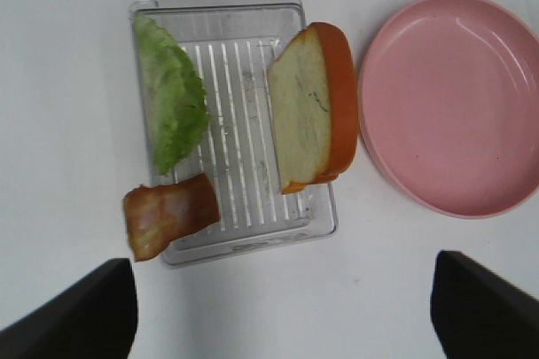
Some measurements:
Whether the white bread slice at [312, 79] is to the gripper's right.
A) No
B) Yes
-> B) Yes
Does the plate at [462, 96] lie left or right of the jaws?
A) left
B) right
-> B) right
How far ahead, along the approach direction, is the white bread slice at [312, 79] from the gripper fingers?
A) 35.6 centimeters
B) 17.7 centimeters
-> B) 17.7 centimeters
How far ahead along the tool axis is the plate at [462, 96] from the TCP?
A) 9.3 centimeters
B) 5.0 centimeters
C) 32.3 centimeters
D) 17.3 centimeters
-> C) 32.3 centimeters
